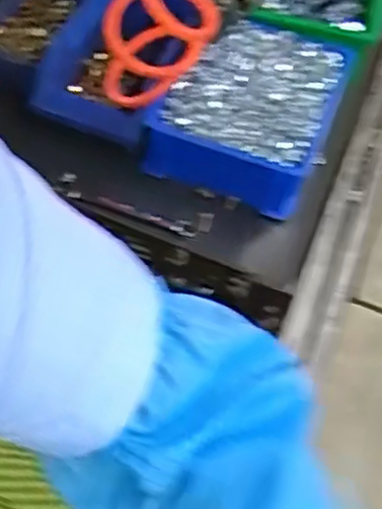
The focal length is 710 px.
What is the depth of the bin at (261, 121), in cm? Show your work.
Endpoints: (273, 27), (212, 191)
True size ≈ 16.8 cm
Apparent size = √((273 - 212)² + (191 - 27)²) = 175 px
Depth = focal length · true size / apparent size = 710 · 16.8 / 175 = 68.2 cm
